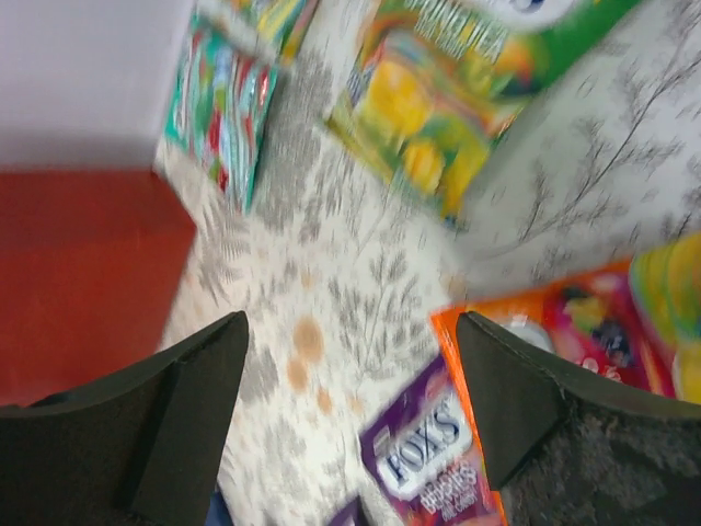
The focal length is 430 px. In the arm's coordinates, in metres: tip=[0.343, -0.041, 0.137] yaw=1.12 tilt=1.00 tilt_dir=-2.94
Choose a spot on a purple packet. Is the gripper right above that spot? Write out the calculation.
Purple packet: at (420, 452)
Going straight down, the gripper lands at: (515, 277)
Offset right in the picture: about -0.046 m
Offset up in the picture: about -0.114 m
Picture right, in the arm's axes = (cos(yaw), sin(yaw)) = (cos(1.12), sin(1.12)) = (0.436, 0.900)
Picture up, in the arm's axes = (-sin(yaw), cos(yaw)) = (-0.900, 0.436)
Move = offset right * picture right + offset up * picture up = -0.046 * (0.436, 0.900) + (-0.114) * (-0.900, 0.436) = (0.083, -0.091) m
Goal = tip + move = (0.343, -0.041) + (0.083, -0.091) = (0.426, -0.132) m
Length of the move = sqrt(0.083^2 + (-0.091)^2) = 0.123 m
Lined up (within 0.02 m)? 0.123 >= 0.02, so no
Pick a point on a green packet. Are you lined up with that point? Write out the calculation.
Green packet: at (446, 71)
Going straight down, the gripper lands at: (515, 277)
Offset right in the picture: about -0.025 m
Offset up in the picture: about 0.109 m
Picture right, in the arm's axes = (cos(yaw), sin(yaw)) = (cos(1.12), sin(1.12)) = (0.436, 0.900)
Picture up, in the arm's axes = (-sin(yaw), cos(yaw)) = (-0.900, 0.436)
Move = offset right * picture right + offset up * picture up = -0.025 * (0.436, 0.900) + 0.109 * (-0.900, 0.436) = (-0.109, 0.025) m
Goal = tip + move = (0.343, -0.041) + (-0.109, 0.025) = (0.234, -0.016) m
Length of the move = sqrt((-0.109)^2 + 0.025^2) = 0.112 m
Lined up (within 0.02 m)? 0.112 >= 0.02, so no
